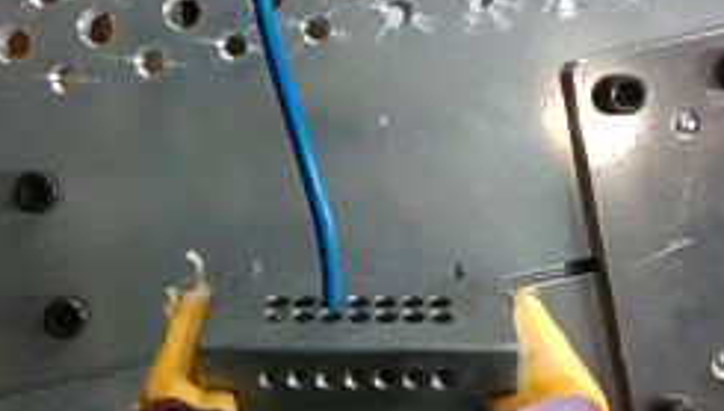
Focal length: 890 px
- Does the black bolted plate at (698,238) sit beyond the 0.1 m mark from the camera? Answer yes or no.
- Yes.
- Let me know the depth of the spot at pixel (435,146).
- 0.217 m.
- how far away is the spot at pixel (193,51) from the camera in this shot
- 0.209 m.
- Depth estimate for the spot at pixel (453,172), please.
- 0.218 m.
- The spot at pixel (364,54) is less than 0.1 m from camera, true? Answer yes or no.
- No.
